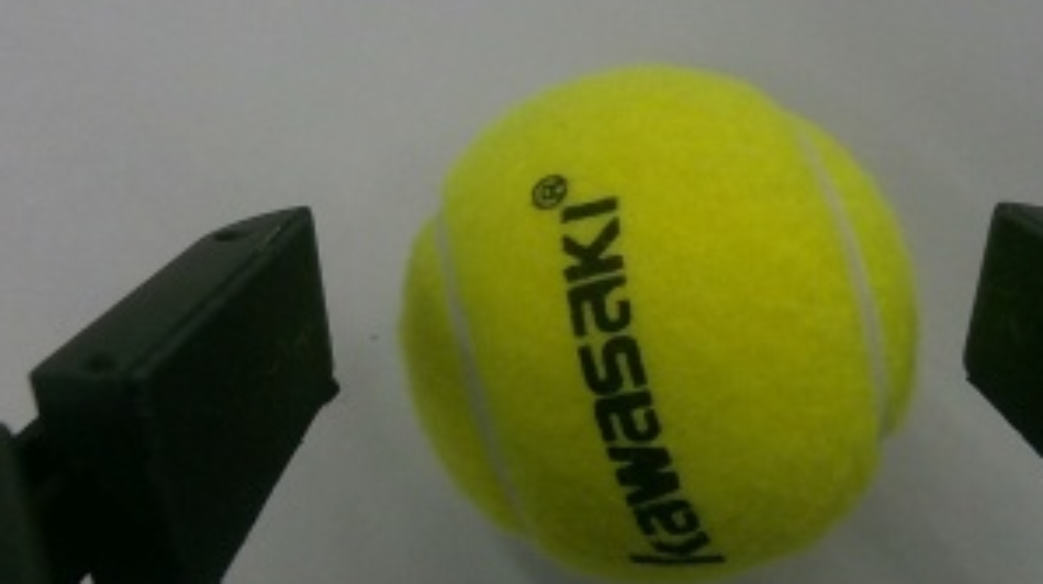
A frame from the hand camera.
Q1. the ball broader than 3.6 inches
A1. no

